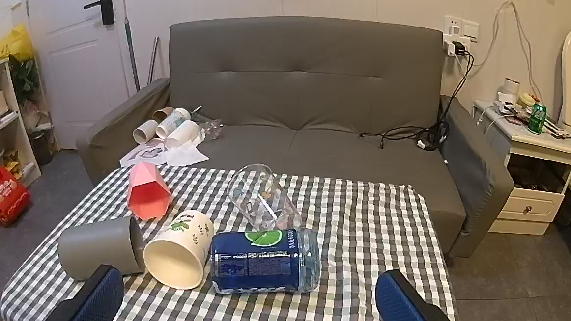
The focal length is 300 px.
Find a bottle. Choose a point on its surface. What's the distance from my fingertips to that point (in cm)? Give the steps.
Where the fingertips would meet: at (253, 265), depth ~ 12.9 cm
Bottle: at (255, 260), depth ~ 29.4 cm
Forward = object depth - fingertip depth = 29.4 - 12.9 = 16.5 cm
Right of the fingertips ~ 0.4 cm
Down from the fingertips ~ 4.2 cm
Straight-line distance = sqrt(forward**2 + right**2 + down**2) = sqrt(16.5**2 + 0.4**2 + 4.2**2) = 17.0 cm
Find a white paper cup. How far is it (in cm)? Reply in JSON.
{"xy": [176, 258], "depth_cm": 33.2}
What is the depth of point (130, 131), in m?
1.144
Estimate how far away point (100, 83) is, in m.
1.567
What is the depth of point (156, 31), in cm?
132.1
